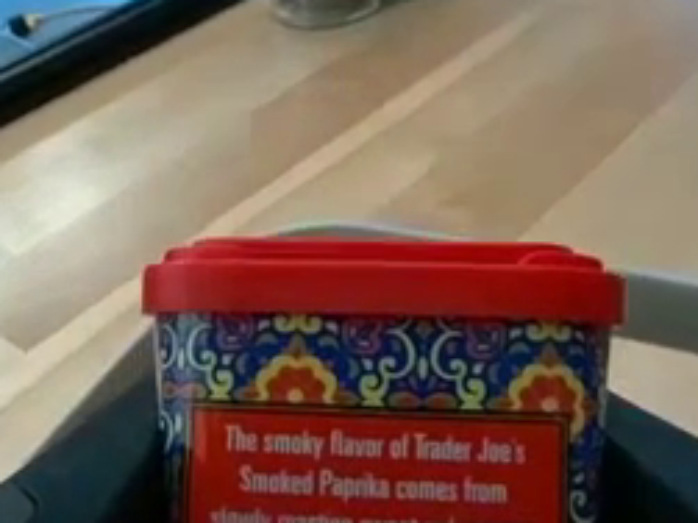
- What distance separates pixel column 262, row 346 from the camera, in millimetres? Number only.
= 78
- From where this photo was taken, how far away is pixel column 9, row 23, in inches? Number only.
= 118.4
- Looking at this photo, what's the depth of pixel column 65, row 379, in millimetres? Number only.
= 256
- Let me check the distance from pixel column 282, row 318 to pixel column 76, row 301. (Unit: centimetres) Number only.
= 22.4
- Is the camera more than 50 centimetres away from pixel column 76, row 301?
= No.
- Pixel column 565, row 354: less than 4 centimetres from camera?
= No.
